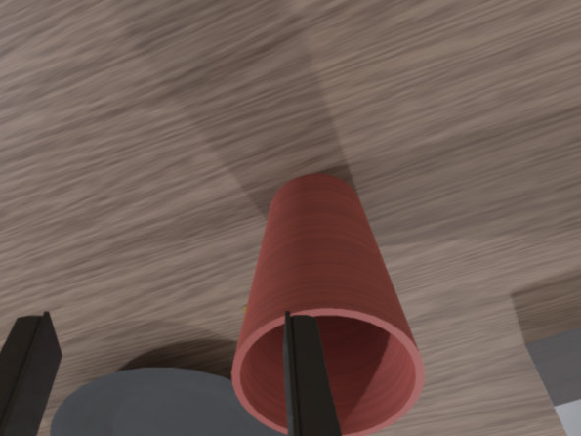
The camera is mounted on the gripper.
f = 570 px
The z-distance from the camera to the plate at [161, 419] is 39.3 cm.
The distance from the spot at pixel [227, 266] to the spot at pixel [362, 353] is 10.5 cm.
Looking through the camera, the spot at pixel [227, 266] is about 32.5 cm away.
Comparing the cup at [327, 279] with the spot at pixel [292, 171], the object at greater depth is the spot at pixel [292, 171].
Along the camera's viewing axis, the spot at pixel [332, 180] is 28.8 cm out.
